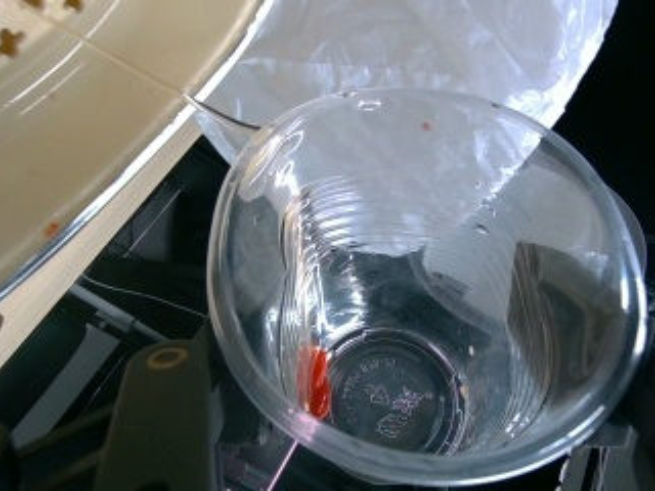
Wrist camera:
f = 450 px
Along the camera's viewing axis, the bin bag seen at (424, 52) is 363 mm out.
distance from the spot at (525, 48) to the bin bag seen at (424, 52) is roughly 79 mm
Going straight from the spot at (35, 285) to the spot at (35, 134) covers 237 mm.
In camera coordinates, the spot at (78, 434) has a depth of 66 mm.
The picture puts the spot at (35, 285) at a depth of 371 mm.
